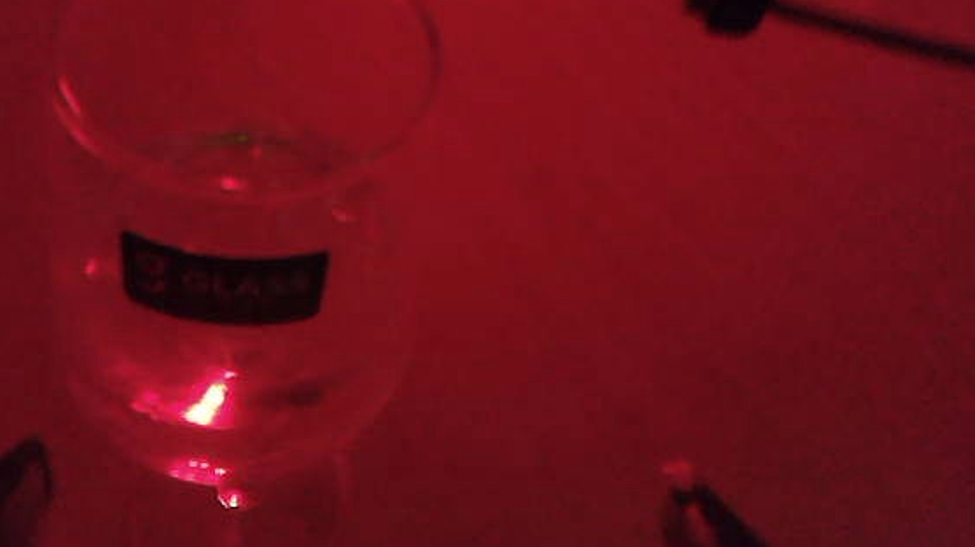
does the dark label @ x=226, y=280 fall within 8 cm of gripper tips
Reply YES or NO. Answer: YES.
